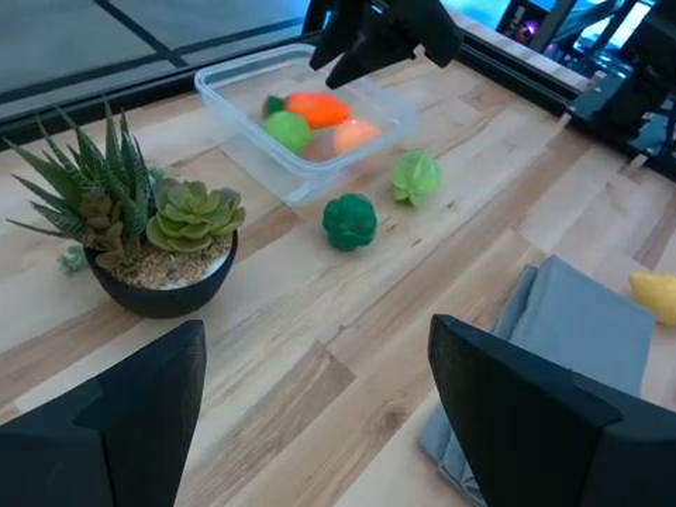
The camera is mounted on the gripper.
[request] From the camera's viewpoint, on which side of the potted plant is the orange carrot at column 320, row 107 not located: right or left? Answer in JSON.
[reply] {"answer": "left"}
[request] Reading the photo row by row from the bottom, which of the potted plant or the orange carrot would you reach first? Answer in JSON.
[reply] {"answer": "the potted plant"}
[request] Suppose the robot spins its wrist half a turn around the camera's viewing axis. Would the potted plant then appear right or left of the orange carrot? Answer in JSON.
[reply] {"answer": "right"}
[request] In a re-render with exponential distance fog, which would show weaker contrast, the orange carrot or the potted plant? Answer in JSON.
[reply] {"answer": "the orange carrot"}
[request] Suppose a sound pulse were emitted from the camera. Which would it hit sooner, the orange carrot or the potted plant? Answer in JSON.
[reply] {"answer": "the potted plant"}
